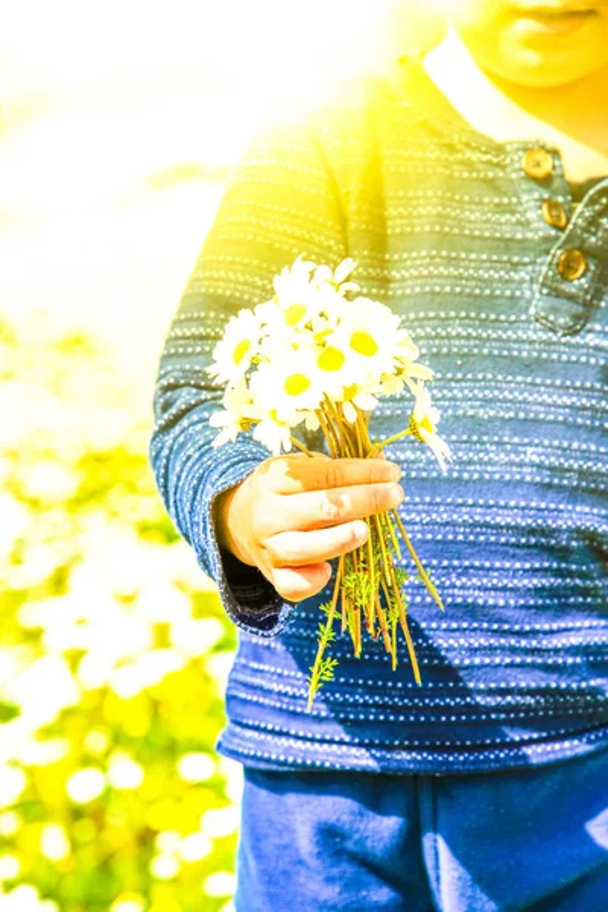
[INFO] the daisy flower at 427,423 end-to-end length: 46 mm
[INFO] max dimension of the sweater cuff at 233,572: 84 mm
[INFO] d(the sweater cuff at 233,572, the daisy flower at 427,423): 144 mm
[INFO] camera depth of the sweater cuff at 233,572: 826 mm
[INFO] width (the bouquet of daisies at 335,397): 95 mm
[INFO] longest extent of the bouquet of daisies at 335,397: 183 mm
